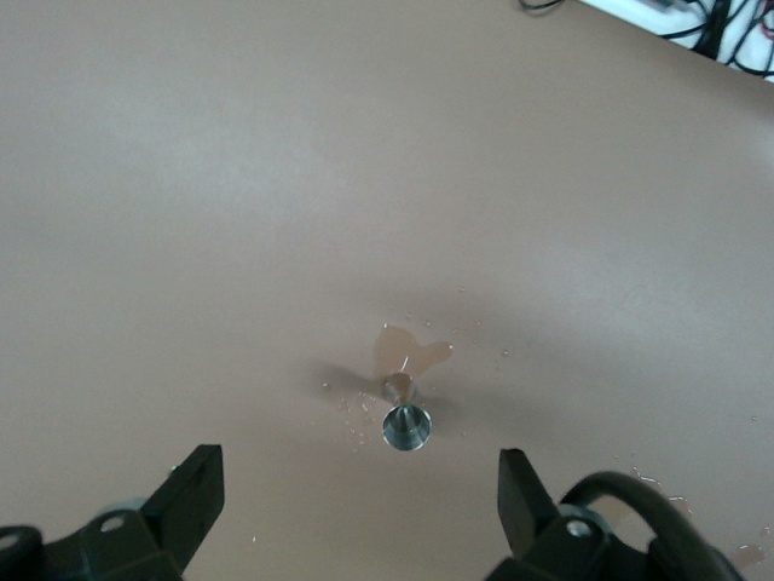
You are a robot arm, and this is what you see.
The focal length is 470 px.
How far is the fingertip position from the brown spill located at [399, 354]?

approximately 39.9 centimeters

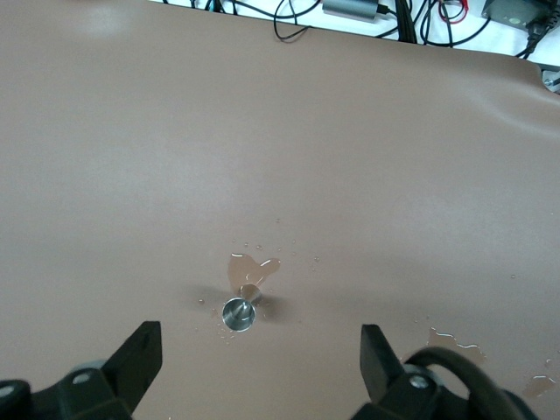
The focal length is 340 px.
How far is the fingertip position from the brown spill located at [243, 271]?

approximately 44.1 centimeters

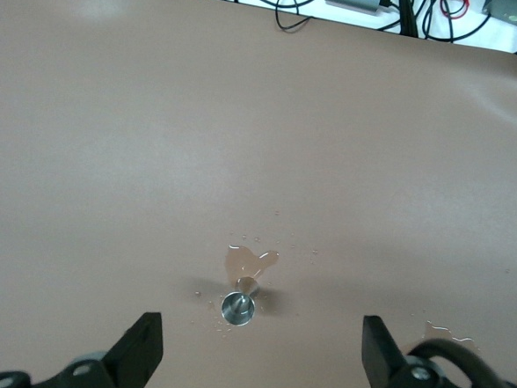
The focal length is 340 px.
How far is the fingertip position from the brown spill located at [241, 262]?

approximately 43.8 centimeters

